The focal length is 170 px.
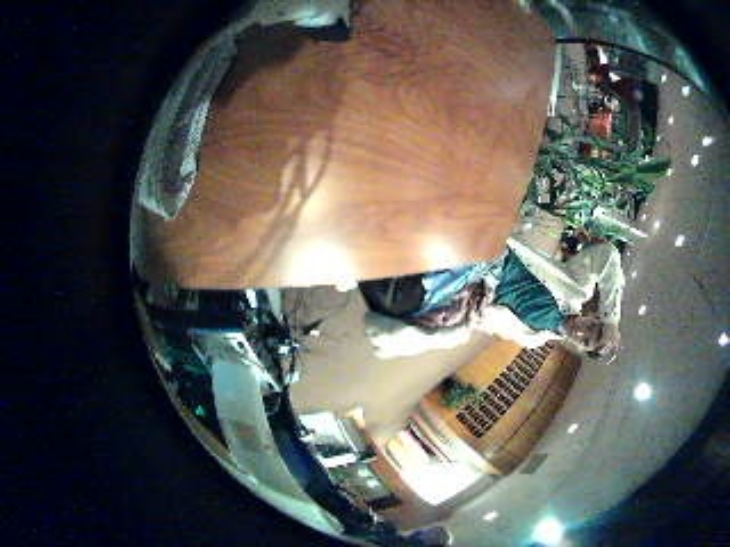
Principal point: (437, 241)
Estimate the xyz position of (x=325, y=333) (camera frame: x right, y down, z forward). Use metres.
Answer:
(-0.812, 0.669, 0.995)

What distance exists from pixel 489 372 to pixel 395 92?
526.1cm

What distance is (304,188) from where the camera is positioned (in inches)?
4.21

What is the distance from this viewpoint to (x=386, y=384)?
185.4 centimetres

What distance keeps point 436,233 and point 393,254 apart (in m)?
0.061

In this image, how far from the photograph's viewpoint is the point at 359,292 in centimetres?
105.6

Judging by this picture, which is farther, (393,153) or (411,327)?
(411,327)

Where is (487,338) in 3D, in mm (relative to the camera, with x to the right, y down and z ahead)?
(1258, 2497, 3928)

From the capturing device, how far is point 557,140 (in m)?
0.518

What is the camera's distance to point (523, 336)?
694 mm

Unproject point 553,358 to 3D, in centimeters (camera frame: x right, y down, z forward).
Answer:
(344.6, 353.0, 382.8)

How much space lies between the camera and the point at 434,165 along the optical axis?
0.567 ft

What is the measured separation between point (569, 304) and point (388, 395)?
2945 mm

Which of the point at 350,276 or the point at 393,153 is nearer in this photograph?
the point at 393,153

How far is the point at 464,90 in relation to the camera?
14.9 cm

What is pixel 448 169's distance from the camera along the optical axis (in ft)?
0.610

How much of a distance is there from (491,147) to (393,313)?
1.611 ft

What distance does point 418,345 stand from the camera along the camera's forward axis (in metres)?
0.481

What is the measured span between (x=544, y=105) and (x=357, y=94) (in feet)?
1.173

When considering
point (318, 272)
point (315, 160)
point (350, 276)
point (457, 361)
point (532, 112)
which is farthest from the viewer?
point (457, 361)

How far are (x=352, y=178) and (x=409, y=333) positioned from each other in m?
0.451

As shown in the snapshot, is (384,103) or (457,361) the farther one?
(457,361)

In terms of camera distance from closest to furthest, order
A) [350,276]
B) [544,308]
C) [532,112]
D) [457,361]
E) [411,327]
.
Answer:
[350,276], [532,112], [411,327], [544,308], [457,361]
